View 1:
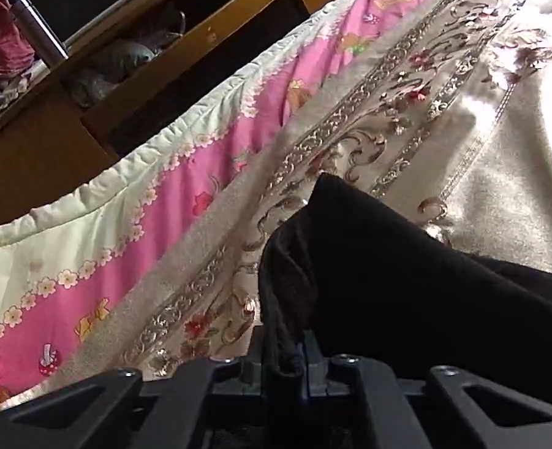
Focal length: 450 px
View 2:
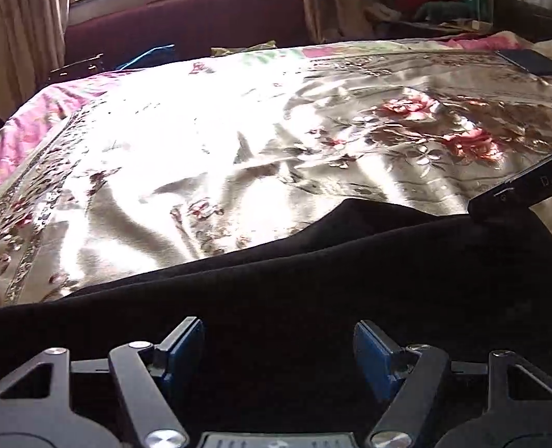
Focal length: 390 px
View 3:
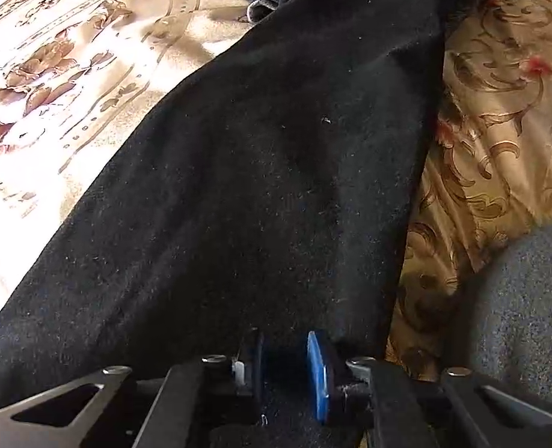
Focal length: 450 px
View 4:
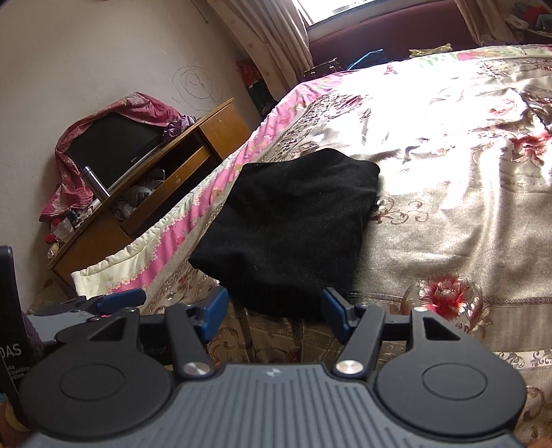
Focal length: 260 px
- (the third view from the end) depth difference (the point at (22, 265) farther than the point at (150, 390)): 24.2 cm
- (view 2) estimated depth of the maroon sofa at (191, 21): 193.8 cm
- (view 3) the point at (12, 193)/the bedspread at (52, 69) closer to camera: the point at (12, 193)
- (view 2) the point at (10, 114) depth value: 175.3 cm
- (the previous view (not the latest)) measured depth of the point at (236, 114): 22.7 cm
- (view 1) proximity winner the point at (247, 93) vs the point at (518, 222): the point at (518, 222)
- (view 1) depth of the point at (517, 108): 30.9 cm
